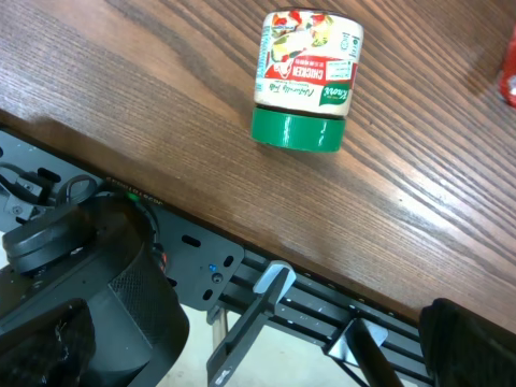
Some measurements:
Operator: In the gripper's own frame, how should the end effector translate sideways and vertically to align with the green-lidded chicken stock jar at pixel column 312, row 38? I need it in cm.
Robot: right: 3.0 cm, up: 6.4 cm
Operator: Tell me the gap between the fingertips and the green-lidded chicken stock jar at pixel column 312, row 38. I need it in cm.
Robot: 17.1 cm
